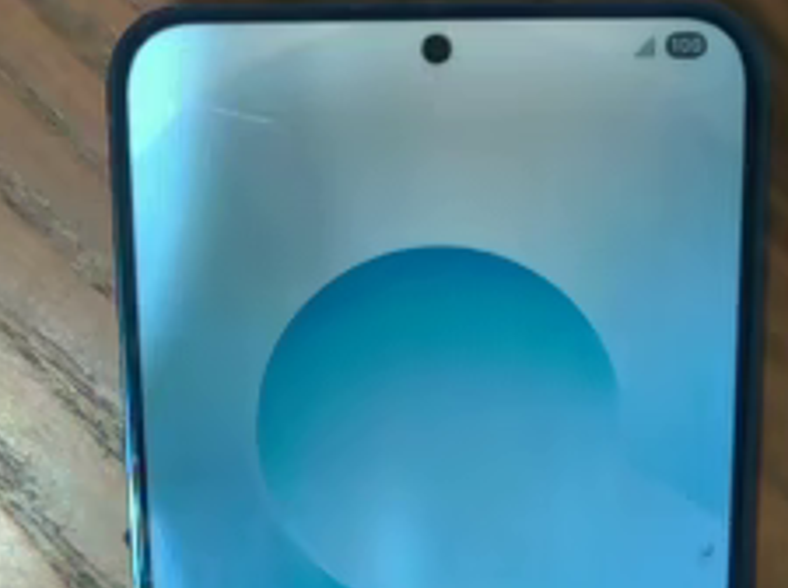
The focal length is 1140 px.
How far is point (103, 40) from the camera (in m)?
0.137
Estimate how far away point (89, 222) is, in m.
0.140
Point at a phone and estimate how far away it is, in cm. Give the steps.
Pixel: (443, 187)
Opposite edges: (134, 490), (751, 490)
Apparent size = 751 - 134 = 617 px
Physical size ~ 7.5 cm
Distance = focal length * physical size / apparent size = 1140 * 7.5 / 617 = 13.9 cm
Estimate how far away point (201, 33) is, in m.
0.129
